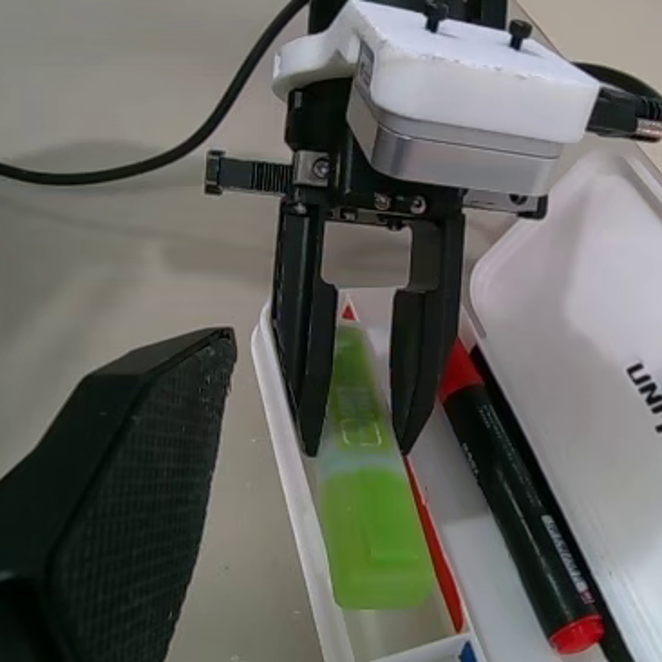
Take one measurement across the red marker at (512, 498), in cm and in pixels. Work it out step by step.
Real span ≈ 1.6 cm
Opposite edges: (491, 509), (535, 488)
Span in pixels = √((535 - 491)² + (509 - 488)²) = 49 px
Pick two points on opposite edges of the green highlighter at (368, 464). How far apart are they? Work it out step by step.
Real span ≈ 2.4 cm
Opposite edges: (317, 474), (403, 458)
Span in pixels = √((403 - 317)² + (474 - 458)²) = 87 px
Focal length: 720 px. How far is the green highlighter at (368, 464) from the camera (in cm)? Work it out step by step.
Depth = focal length · real span / span in pixels = 720 · 2.4 / 87 = 19.9 cm
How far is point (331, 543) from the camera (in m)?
0.180
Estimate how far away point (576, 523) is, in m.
0.237
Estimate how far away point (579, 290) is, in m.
0.260
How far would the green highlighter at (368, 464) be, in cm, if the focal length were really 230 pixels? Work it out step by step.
Depth = focal length · real span / span in pixels = 230 · 2.4 / 87 = 6.3 cm
